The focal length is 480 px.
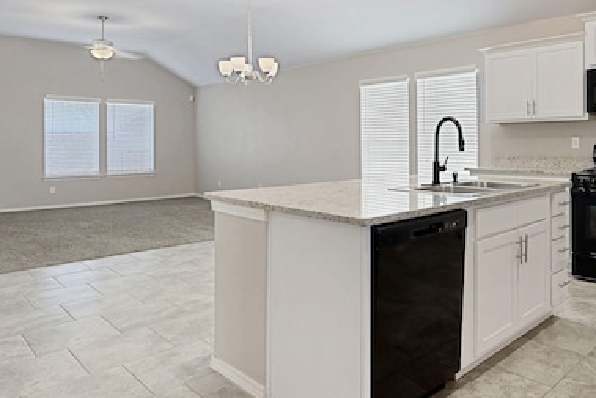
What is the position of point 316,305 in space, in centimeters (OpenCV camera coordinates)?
(9, 44, 208)

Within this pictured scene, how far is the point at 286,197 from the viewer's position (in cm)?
245

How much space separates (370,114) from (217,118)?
4262mm

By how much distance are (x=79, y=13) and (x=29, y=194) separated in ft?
11.9

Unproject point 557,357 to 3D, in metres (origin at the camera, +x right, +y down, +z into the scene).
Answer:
(1.44, 0.88, 2.58)

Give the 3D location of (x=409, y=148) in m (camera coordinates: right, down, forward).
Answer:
(1.50, -0.67, 6.20)

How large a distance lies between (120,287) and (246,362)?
7.15ft

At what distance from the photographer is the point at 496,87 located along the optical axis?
15.3 ft

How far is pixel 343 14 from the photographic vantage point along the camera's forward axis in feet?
18.4

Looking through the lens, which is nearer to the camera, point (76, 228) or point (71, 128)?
point (76, 228)

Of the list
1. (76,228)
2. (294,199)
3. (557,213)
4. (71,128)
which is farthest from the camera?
(71,128)

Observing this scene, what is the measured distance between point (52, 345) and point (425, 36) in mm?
4800

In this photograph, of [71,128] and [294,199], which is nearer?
[294,199]

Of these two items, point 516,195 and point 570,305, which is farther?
point 570,305

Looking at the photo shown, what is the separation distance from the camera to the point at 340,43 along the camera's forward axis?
6.47 m

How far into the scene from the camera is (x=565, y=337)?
2828 mm

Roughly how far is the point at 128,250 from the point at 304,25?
11.4 feet

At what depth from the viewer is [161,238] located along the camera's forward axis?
248 inches

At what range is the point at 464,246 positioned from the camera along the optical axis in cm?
223

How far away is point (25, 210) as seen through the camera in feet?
29.2

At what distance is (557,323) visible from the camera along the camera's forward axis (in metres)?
3.05

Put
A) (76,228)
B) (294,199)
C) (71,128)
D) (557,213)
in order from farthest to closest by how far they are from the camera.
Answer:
(71,128) > (76,228) > (557,213) > (294,199)

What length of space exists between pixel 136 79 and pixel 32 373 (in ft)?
26.1
